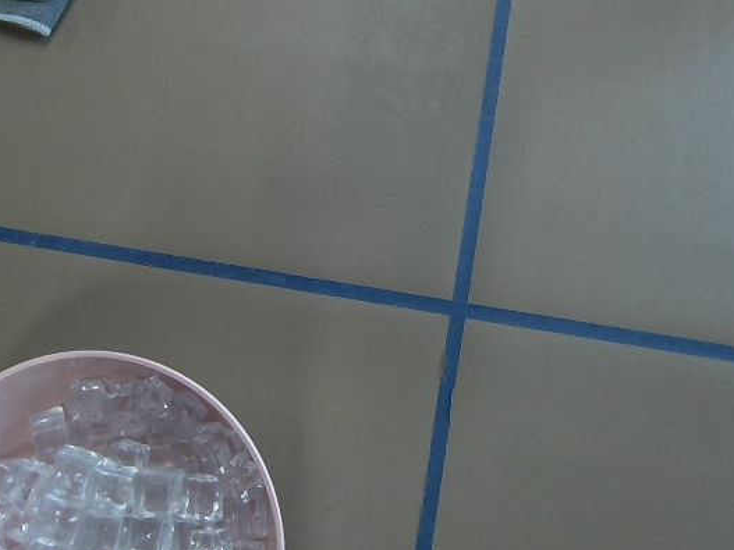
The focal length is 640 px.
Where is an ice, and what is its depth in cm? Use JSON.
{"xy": [49, 432], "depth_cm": 37.8}
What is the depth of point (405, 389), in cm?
41.9
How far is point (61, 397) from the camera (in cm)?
37.8
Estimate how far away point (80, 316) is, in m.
0.43
